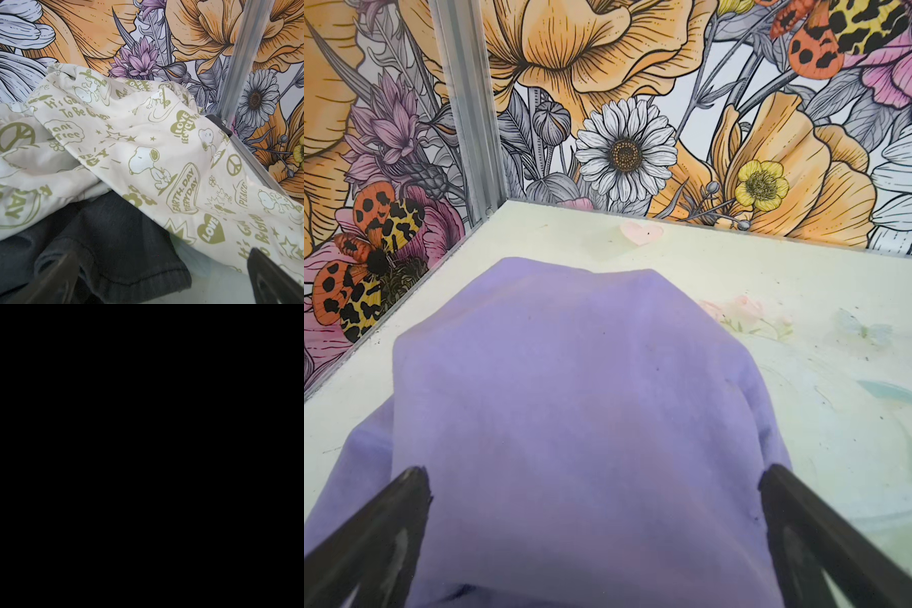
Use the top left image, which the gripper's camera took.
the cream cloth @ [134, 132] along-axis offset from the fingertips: 0.143 meters
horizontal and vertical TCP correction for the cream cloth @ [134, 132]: left 0.032 meters; up 0.021 meters
